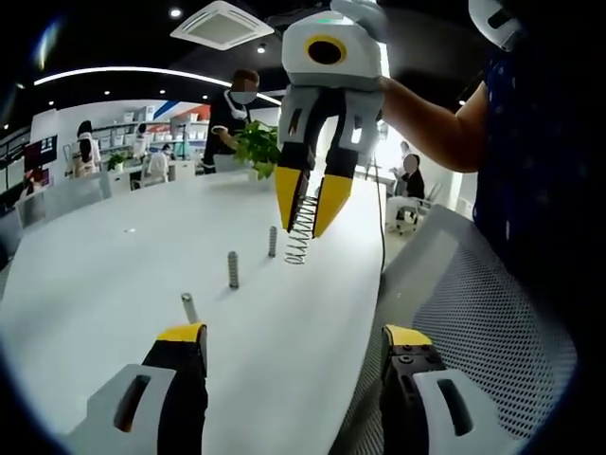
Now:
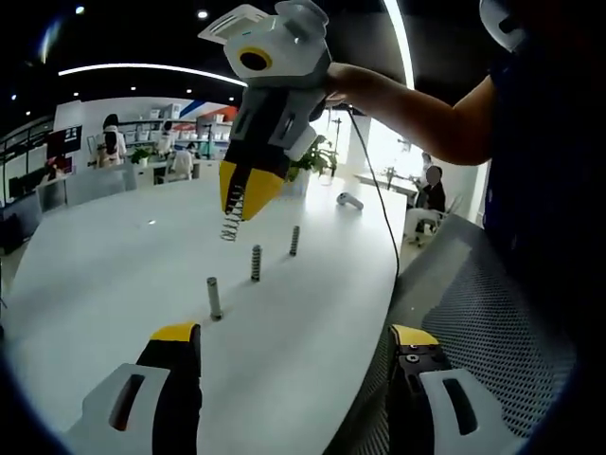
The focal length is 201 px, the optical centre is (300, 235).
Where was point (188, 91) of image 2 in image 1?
[162, 92]
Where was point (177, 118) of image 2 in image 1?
[151, 119]
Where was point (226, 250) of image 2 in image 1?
[205, 256]
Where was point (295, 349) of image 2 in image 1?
[284, 358]
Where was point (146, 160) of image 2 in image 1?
[121, 165]
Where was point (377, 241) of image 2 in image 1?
[358, 235]
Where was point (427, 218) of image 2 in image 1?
[407, 206]
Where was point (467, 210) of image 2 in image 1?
[447, 196]
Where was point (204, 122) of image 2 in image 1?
[178, 123]
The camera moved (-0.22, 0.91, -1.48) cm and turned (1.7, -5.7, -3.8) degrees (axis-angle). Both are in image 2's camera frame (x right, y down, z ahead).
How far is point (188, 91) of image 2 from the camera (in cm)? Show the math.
Match in image 1: (162, 92)
Lens distortion: too large to triangulate
Estimated depth ≈ 368.5 cm
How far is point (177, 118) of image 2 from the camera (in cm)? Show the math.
Match in image 1: (151, 119)
Lens distortion: too large to triangulate
Estimated depth ≈ 396.6 cm
